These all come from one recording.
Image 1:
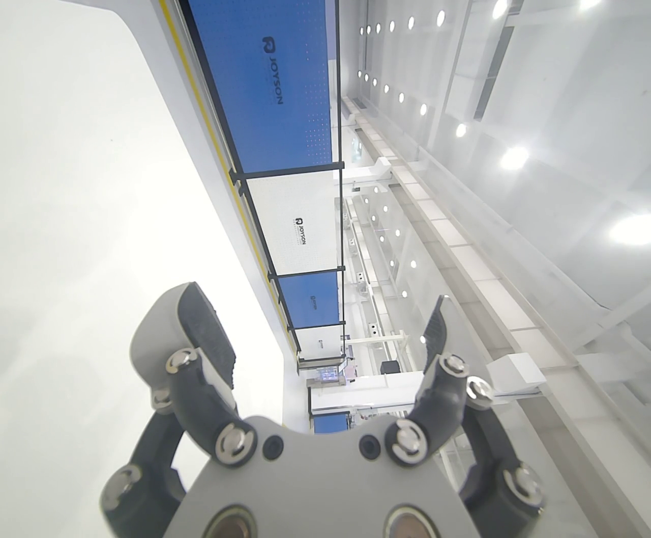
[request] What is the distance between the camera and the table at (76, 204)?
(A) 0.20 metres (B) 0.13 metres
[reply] (A) 0.20 metres
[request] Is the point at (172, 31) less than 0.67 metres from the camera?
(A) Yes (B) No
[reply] (B) No
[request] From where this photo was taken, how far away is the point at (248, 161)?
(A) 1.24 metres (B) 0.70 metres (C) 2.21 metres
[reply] (C) 2.21 metres
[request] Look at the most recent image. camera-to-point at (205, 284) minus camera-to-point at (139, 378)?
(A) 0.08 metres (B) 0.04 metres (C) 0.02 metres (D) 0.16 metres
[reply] (D) 0.16 metres
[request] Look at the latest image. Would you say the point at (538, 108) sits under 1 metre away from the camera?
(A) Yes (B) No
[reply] (B) No
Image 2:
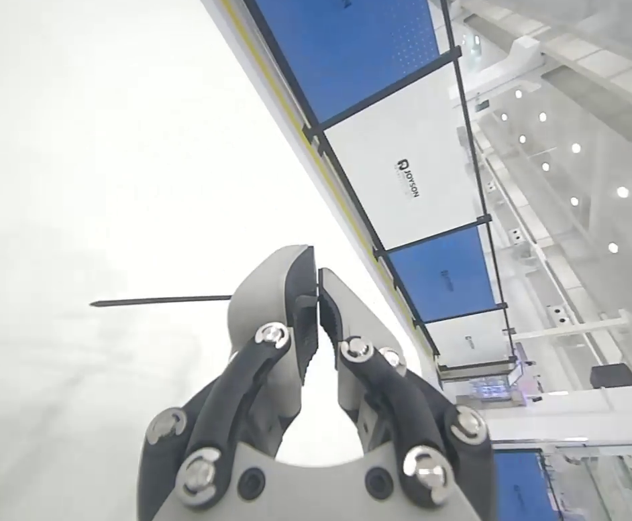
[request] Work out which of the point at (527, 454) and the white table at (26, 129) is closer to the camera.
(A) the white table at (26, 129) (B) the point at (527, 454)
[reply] (A) the white table at (26, 129)
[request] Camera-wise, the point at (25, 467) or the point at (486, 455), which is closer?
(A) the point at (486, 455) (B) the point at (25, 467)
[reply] (A) the point at (486, 455)
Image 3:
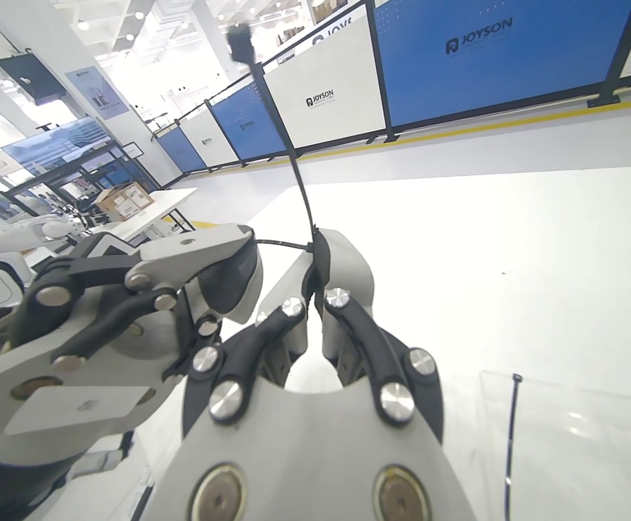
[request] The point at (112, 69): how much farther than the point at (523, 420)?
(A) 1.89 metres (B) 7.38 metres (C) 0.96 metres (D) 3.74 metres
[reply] (D) 3.74 metres
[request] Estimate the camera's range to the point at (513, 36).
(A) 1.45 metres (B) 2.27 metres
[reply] (A) 1.45 metres
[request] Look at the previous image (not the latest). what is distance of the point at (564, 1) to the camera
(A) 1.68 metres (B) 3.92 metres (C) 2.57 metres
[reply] (B) 3.92 metres
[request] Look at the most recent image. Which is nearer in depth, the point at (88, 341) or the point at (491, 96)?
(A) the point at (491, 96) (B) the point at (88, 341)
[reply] (B) the point at (88, 341)
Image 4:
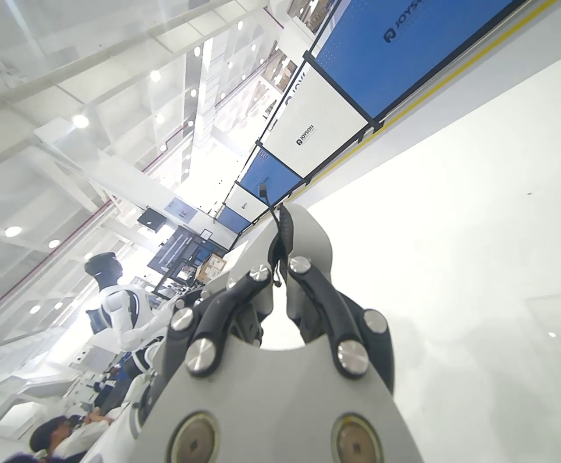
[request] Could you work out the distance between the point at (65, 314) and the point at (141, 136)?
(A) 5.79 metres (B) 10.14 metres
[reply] (A) 5.79 metres
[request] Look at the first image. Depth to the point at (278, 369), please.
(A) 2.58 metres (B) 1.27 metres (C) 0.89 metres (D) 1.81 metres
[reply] (C) 0.89 metres
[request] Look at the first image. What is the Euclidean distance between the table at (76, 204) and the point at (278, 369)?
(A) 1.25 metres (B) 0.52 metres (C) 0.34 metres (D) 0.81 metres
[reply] (D) 0.81 metres
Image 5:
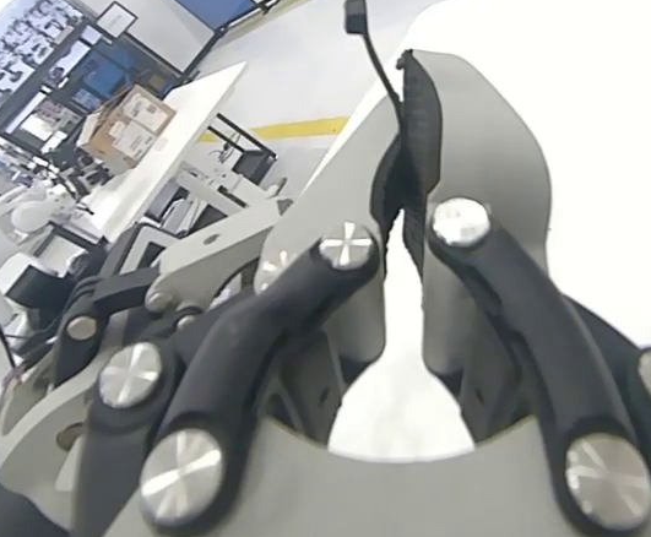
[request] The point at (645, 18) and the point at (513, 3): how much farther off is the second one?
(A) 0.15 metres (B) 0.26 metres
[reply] (A) 0.15 metres
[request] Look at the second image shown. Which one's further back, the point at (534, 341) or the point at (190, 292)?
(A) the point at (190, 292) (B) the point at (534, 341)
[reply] (B) the point at (534, 341)
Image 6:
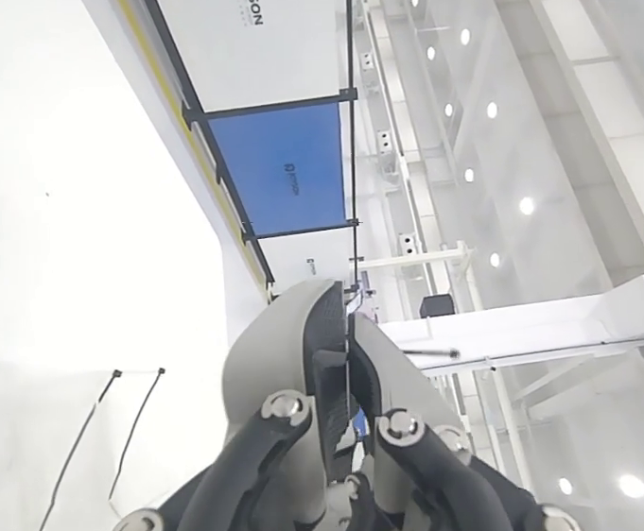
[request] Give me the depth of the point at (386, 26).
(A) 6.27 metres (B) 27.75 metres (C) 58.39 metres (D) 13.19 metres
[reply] (A) 6.27 metres
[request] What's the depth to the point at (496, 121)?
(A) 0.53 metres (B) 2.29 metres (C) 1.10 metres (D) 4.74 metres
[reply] (D) 4.74 metres
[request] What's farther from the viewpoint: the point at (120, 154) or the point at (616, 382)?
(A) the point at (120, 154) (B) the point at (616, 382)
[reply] (B) the point at (616, 382)
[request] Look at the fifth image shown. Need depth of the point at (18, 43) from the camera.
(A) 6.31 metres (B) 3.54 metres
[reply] (B) 3.54 metres
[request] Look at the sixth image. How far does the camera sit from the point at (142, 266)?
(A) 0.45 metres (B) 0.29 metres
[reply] (A) 0.45 metres
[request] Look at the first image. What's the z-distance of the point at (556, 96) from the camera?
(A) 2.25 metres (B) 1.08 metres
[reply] (A) 2.25 metres
